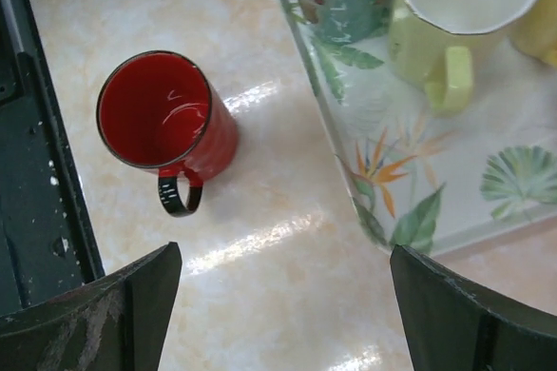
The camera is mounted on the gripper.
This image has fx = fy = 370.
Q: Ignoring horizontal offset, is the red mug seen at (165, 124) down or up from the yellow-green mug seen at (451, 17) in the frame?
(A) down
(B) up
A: (A) down
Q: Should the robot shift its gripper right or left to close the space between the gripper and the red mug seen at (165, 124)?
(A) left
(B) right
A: (A) left
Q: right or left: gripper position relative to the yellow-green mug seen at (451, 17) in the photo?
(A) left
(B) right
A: (A) left
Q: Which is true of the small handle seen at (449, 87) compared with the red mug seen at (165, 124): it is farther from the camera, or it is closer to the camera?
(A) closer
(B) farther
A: (A) closer
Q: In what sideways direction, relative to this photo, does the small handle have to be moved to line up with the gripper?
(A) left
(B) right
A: (A) left
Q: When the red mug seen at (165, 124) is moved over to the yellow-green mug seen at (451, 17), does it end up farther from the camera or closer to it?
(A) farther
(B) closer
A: (B) closer
